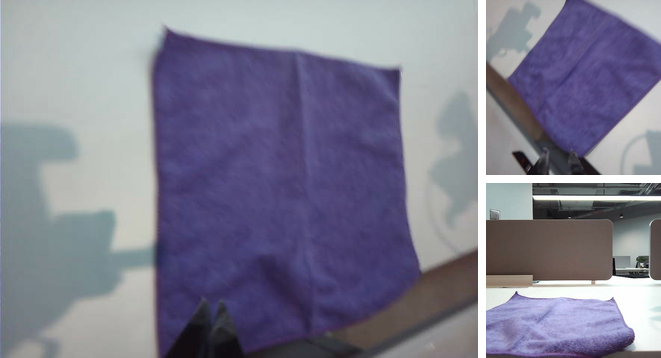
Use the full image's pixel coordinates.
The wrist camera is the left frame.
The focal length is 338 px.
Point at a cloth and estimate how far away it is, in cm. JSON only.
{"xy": [284, 187], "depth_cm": 34.1}
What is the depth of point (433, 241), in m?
0.43
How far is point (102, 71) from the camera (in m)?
0.28
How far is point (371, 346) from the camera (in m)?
0.39
